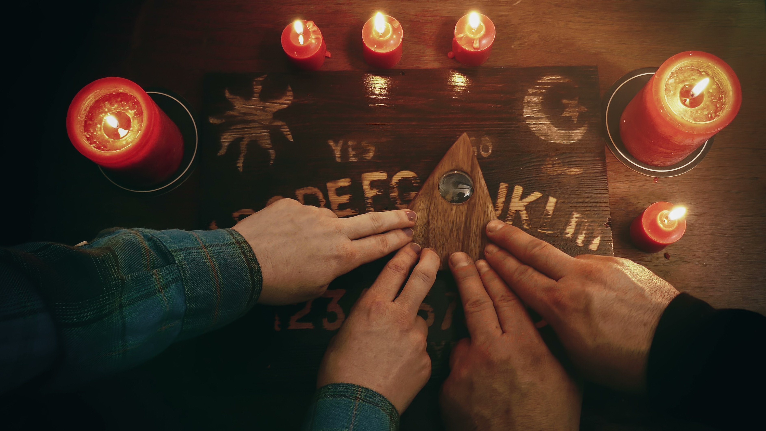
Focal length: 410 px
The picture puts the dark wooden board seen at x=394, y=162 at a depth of 40.3 centimeters.
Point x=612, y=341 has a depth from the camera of 32.7 centimeters.
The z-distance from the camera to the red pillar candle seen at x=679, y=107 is 36.7 centimeters.
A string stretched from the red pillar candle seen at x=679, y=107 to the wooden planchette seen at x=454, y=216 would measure 21.9 centimeters.
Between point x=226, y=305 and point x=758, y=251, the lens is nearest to point x=226, y=305.
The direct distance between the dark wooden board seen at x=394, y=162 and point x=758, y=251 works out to 36.5 centimeters.
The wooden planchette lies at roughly 38.8 centimeters from the camera.
